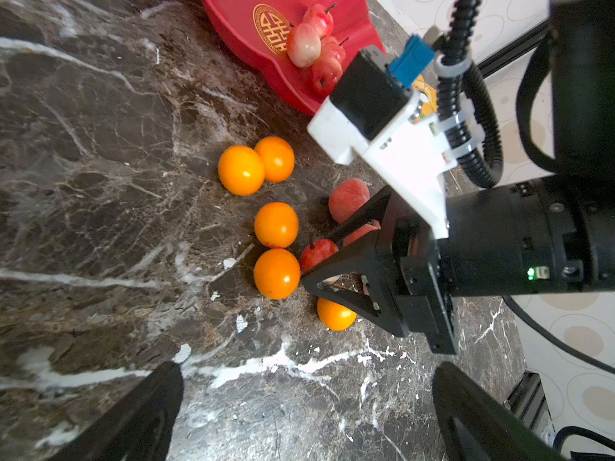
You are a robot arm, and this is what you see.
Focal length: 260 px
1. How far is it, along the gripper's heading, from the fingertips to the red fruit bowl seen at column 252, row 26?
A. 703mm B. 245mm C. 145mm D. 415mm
B.
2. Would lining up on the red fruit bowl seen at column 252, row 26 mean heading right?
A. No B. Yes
A.
